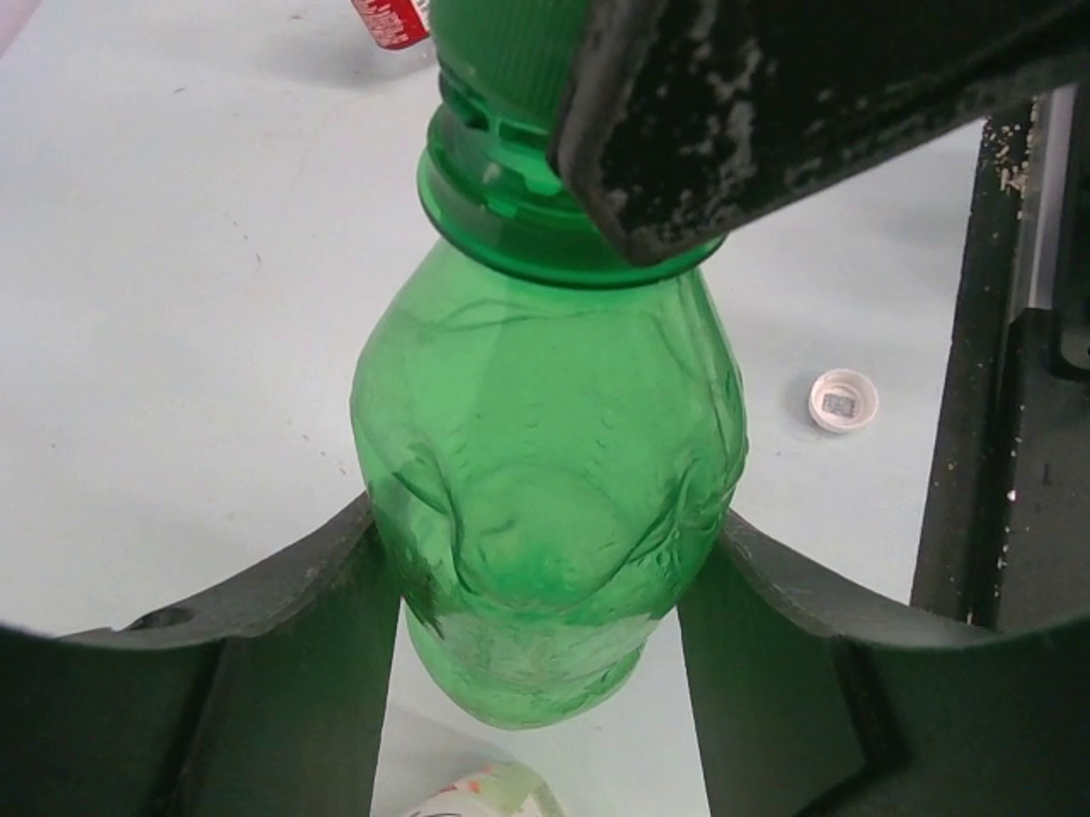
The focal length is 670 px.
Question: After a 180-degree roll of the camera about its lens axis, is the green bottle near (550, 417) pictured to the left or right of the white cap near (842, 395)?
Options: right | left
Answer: right

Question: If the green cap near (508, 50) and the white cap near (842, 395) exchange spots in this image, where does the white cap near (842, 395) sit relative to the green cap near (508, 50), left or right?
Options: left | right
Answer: left

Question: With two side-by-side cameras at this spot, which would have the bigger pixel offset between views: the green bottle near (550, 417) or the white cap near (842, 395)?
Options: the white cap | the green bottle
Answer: the green bottle

